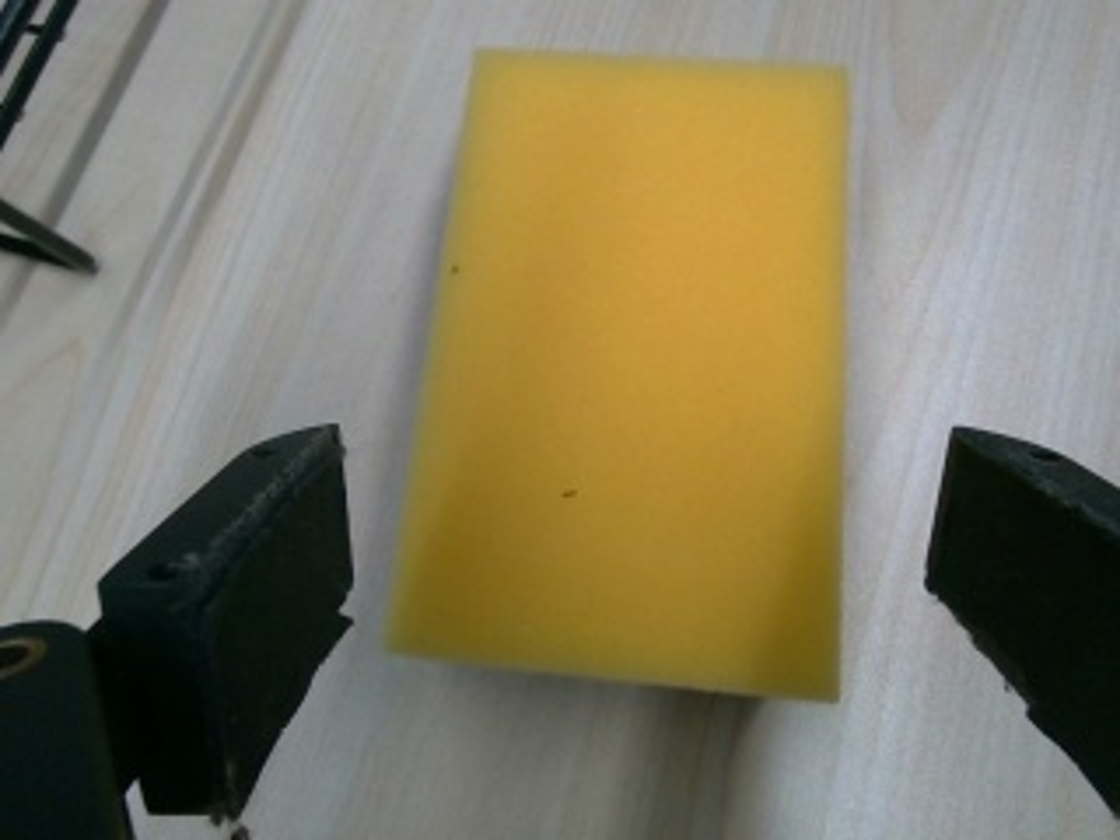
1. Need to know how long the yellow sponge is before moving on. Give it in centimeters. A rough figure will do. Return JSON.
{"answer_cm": 11}
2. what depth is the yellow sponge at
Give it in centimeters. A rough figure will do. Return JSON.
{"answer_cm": 12}
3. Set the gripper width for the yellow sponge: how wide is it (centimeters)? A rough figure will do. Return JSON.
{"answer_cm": 7}
